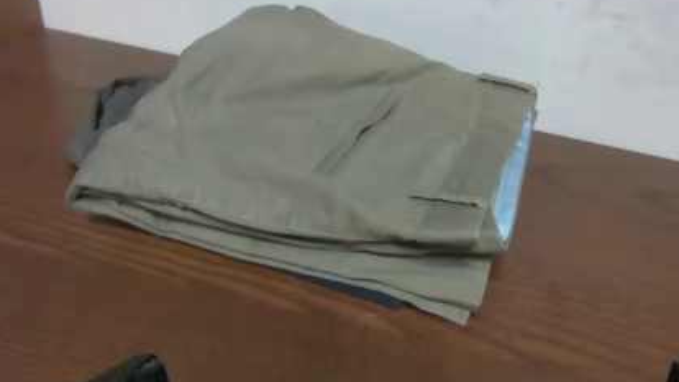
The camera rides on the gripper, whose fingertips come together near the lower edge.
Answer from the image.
**Can you tell me the distance from the gripper's fingers to the khaki fabric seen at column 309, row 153?**
28.7 centimetres

